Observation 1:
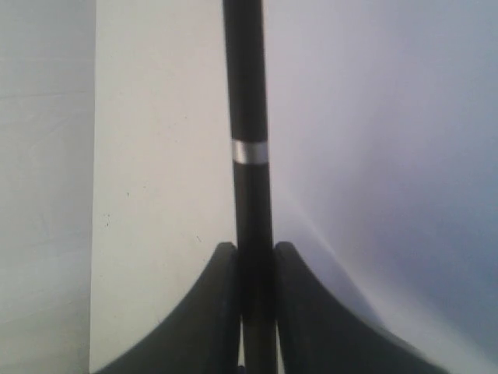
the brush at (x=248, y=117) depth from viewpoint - 9.4cm.
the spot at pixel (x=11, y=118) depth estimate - 51.8cm.
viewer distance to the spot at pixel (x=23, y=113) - 52.2cm.
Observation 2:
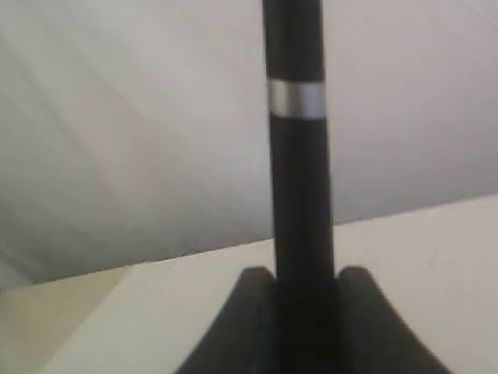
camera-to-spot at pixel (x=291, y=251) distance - 10.0cm.
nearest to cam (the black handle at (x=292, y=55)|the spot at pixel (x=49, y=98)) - The black handle at (x=292, y=55).
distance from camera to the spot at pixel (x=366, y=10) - 61.1cm.
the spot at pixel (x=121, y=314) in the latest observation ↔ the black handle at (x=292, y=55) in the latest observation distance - 91.1cm.
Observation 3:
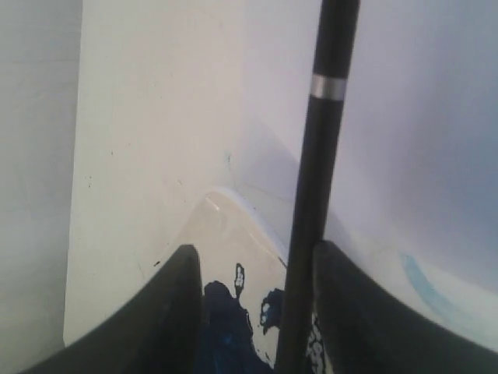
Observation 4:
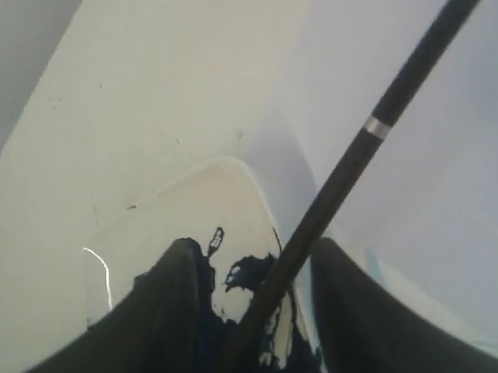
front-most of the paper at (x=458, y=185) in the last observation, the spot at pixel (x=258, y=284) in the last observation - The paper at (x=458, y=185) in the last observation.
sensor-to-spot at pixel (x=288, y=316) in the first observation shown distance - 8.3cm.
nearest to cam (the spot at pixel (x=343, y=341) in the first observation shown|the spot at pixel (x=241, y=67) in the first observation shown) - The spot at pixel (x=343, y=341) in the first observation shown.
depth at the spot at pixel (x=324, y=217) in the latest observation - 19.8cm.
